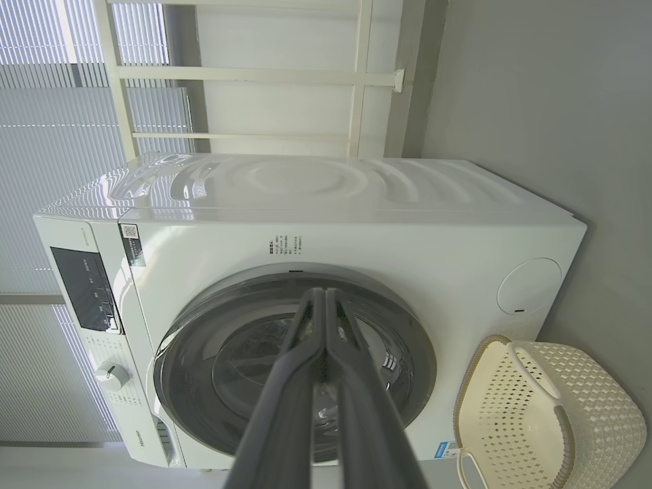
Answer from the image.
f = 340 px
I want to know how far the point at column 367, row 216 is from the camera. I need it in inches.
About 18.6 inches.
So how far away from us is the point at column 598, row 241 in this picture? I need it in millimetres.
About 495 millimetres.
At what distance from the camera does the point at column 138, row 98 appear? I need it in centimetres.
About 105.1 centimetres.
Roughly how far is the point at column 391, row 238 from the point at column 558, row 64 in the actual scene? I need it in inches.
About 17.1 inches.
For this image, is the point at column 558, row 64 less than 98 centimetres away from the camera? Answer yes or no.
Yes.
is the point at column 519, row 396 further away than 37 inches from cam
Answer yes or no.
No.
